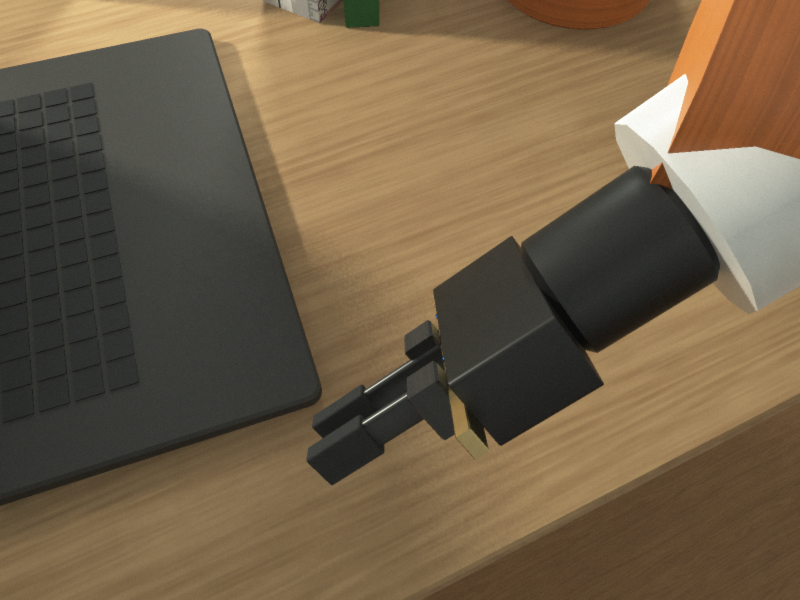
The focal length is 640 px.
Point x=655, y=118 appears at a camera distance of 209mm.
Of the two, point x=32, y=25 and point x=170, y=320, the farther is point x=32, y=25.
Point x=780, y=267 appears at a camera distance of 196mm.
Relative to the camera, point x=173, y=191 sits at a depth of 439mm.
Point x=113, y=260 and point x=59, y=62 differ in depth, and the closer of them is point x=113, y=260.
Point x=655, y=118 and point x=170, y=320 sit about 293mm from each other.
